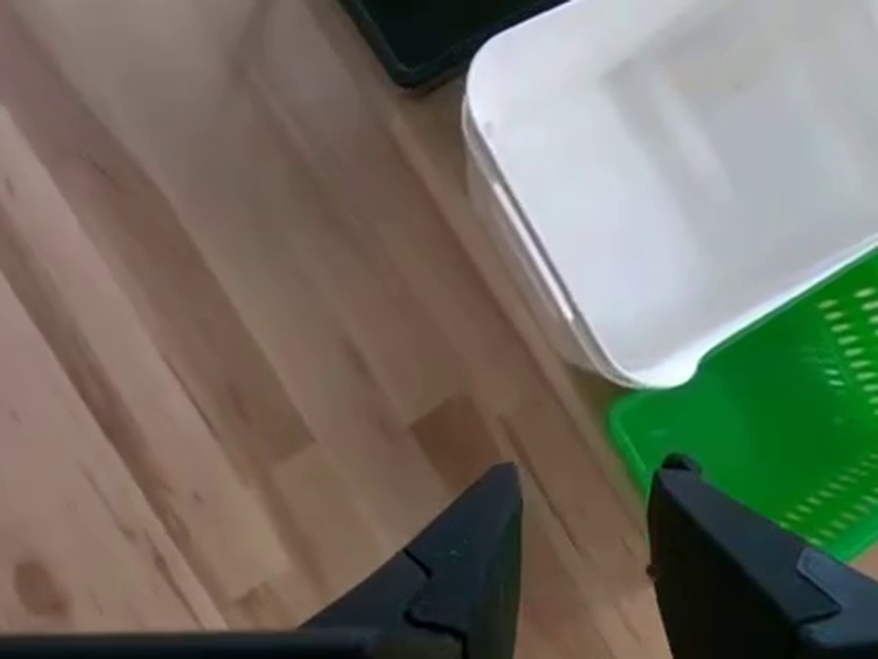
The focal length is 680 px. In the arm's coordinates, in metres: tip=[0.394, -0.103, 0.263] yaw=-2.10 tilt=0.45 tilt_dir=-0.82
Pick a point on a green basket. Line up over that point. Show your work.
Green basket: pixel (826, 421)
Going straight down, the gripper lands at: (477, 443)
Error right in the picture ~ 0.182 m
Error up in the picture ~ 0.012 m
Picture right, in the arm's axes = (cos(yaw), sin(yaw)) = (cos(-2.10), sin(-2.10)) = (-0.505, -0.863)
Picture up, in the arm's axes = (-sin(yaw), cos(yaw)) = (0.863, -0.505)
Move = error right * picture right + error up * picture up = 0.182 * (-0.505, -0.863) + 0.012 * (0.863, -0.505) = (-0.082, -0.163) m
Goal = tip + move = (0.394, -0.103) + (-0.082, -0.163) = (0.312, -0.266) m
Length of the move = sqrt((-0.082)**2 + (-0.163)**2) = 0.182 m
Lined up to begin with (within 0.02 m)? 0.182 >= 0.02, so no
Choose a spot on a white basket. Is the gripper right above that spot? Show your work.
White basket: pixel (718, 139)
Going straight down, the gripper lands at: (477, 443)
Error right in the picture ~ 0.114 m
Error up in the picture ~ 0.152 m
Picture right, in the arm's axes = (cos(yaw), sin(yaw)) = (cos(-2.10), sin(-2.10)) = (-0.505, -0.863)
Picture up, in the arm's axes = (-sin(yaw), cos(yaw)) = (0.863, -0.505)
Move = error right * picture right + error up * picture up = 0.114 * (-0.505, -0.863) + 0.152 * (0.863, -0.505) = (0.074, -0.175) m
Goal = tip + move = (0.394, -0.103) + (0.074, -0.175) = (0.468, -0.278) m
Length of the move = sqrt(0.074**2 + (-0.175)**2) = 0.190 m
Lined up (within 0.02 m)? 0.190 >= 0.02, so no
